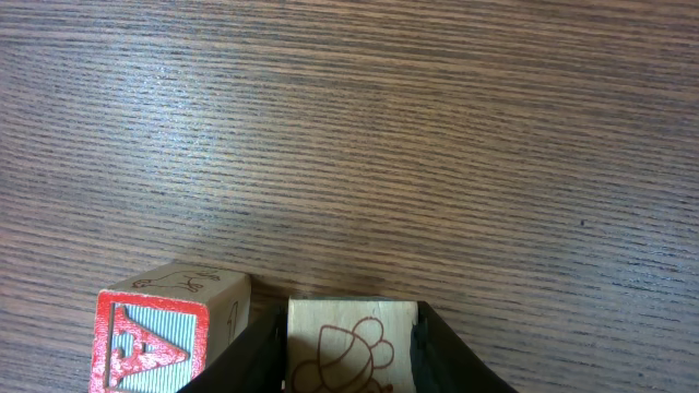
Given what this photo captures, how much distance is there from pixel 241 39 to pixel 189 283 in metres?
0.077

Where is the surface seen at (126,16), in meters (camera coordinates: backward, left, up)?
(-0.118, 0.075, 0.060)

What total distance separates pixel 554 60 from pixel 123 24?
0.140m

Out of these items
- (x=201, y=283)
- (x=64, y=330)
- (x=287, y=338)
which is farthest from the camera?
(x=64, y=330)

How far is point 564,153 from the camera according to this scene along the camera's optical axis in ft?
0.354

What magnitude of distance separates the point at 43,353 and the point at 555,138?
0.187 meters

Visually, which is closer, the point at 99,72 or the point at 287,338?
the point at 287,338

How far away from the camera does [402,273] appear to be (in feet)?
0.370

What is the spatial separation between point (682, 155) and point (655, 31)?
38mm

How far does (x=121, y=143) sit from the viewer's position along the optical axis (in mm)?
119

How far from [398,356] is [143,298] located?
2.51 inches

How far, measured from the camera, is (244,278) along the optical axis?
4.42 inches

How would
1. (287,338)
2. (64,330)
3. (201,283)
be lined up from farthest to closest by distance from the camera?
(64,330) > (201,283) > (287,338)

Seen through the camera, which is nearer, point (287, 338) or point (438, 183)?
point (287, 338)

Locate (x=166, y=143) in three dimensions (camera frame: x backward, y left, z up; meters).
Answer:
(-0.118, 0.061, 0.018)

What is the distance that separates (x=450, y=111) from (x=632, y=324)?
87mm

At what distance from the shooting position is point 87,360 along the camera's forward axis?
0.402 feet

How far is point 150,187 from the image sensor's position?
11.9cm

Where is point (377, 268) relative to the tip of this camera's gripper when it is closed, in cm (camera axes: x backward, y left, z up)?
(-1.8, -1.0, 1.1)

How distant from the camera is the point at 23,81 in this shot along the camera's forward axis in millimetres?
122

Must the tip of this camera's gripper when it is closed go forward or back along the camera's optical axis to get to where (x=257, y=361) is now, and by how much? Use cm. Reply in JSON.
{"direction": "back", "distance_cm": 2.8}

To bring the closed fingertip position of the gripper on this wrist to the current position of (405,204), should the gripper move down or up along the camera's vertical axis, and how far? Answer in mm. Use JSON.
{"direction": "up", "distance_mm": 31}

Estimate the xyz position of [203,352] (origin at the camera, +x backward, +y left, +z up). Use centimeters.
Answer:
(-8.7, 3.6, -3.8)

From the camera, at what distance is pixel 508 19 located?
0.108m

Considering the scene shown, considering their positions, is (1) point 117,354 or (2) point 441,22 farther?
(2) point 441,22

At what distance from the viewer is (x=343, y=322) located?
7.9cm

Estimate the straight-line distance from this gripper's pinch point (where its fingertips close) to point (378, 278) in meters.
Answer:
0.022
